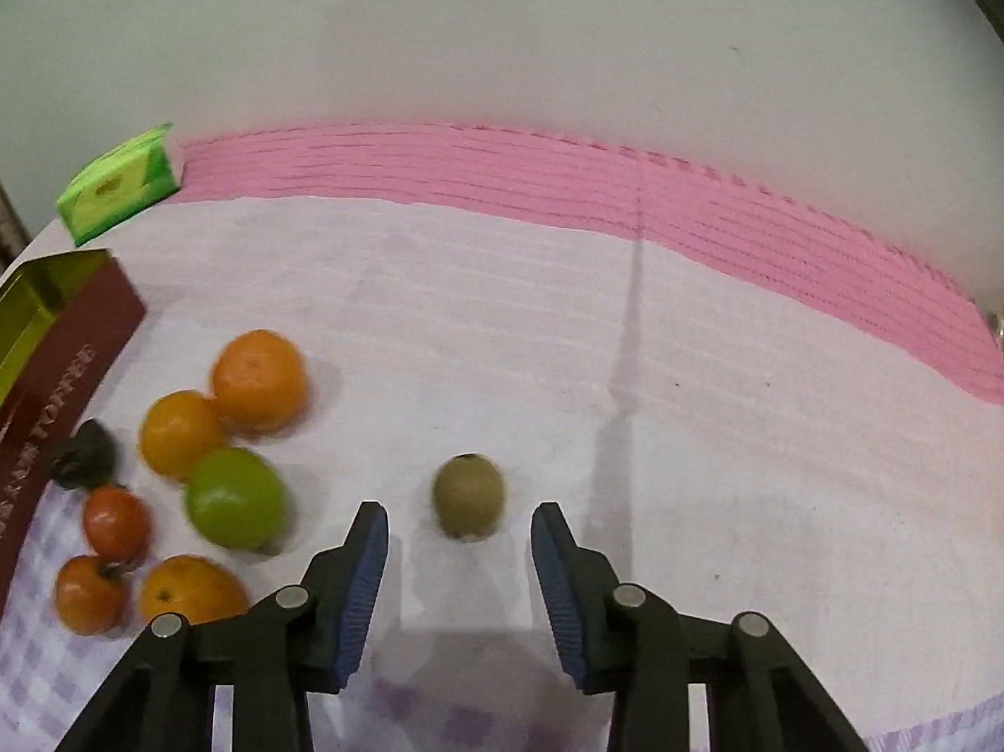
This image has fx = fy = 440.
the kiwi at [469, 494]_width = 2 cm.
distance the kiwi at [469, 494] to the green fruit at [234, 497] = 7 cm.
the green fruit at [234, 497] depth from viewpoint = 12 cm.
